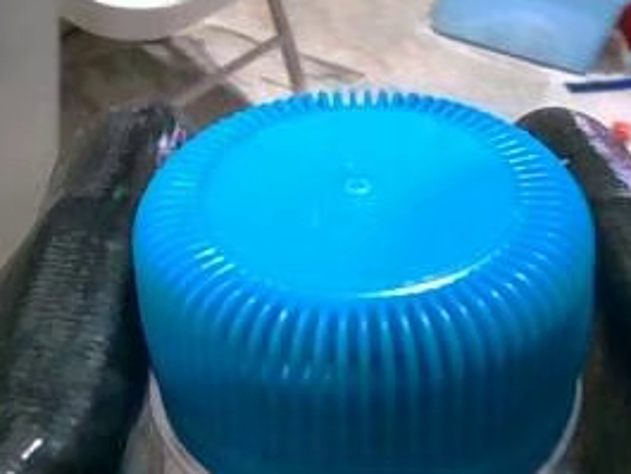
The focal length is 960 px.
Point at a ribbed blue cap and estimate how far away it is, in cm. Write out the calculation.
Location: (365, 265)
Endpoints: (141, 309), (591, 309)
Size in pixels = 591 - 141 = 450 px
Real size ≈ 3.1 cm
Depth = focal length * real size / size in pixels = 960 * 3.1 / 450 = 6.6 cm
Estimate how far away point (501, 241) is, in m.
0.064
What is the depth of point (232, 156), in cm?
7.5
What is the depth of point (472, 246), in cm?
6.4
